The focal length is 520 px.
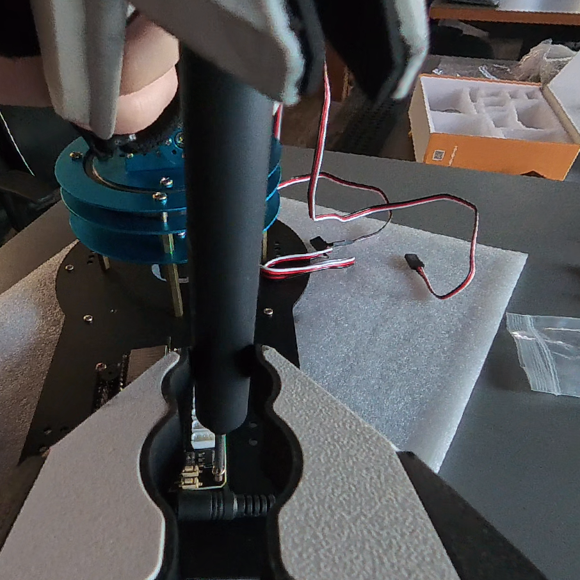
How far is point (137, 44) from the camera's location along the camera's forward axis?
152mm

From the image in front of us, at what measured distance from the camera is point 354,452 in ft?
0.303

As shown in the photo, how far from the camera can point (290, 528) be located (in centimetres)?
7.4

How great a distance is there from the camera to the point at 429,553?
72 mm

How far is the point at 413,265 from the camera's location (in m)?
0.341

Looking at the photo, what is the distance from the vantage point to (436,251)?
361mm

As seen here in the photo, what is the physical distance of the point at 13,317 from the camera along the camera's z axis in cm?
29.9
